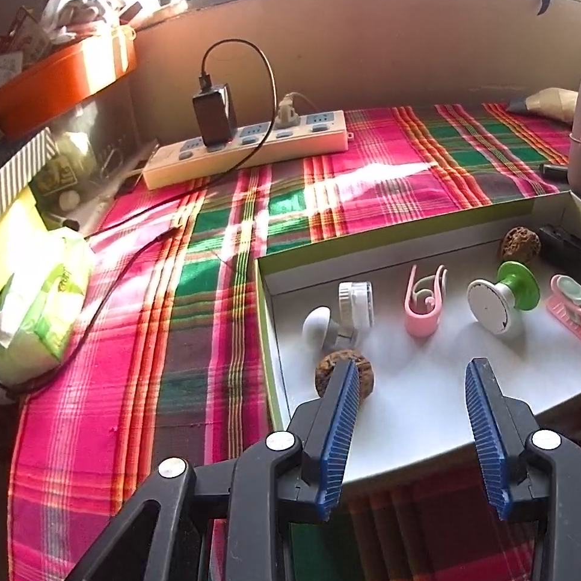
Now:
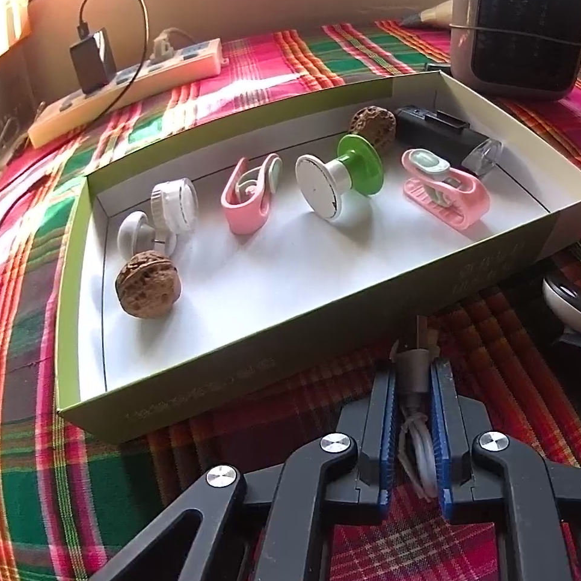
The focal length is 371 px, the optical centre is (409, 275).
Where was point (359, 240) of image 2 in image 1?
[517, 351]
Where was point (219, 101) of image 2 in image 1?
[360, 185]
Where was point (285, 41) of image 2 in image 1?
[405, 120]
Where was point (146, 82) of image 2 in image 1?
[275, 147]
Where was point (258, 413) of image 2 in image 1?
[448, 486]
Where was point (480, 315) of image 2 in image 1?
out of view
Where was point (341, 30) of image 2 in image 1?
[455, 113]
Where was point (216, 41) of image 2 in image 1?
[340, 113]
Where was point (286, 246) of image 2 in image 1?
[462, 353]
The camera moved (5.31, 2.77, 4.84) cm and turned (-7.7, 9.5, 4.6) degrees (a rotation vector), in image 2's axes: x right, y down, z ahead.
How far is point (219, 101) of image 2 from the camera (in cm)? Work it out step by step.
In image 1: (360, 185)
Lens distortion: too large to triangulate
Depth ≈ 25.8 cm
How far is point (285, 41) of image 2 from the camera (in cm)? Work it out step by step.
In image 1: (405, 120)
Lens distortion: too large to triangulate
Depth ≈ 37.3 cm
